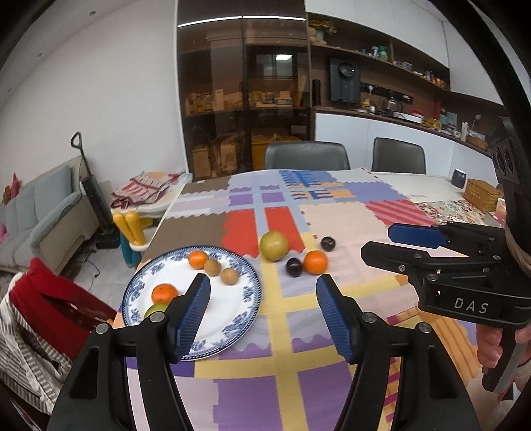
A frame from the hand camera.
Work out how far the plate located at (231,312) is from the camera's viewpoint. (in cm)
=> It's about 25.2 centimeters away.
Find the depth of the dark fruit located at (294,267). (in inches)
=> Estimated at 12.0 inches.
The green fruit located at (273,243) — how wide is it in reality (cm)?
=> I'd say 4.8 centimeters.
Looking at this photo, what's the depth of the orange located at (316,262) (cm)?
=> Approximately 29.9 centimeters.
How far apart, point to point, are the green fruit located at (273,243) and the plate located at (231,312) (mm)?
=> Around 128 millimeters, point to point.
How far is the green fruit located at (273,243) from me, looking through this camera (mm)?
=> I'd say 325 millimeters.
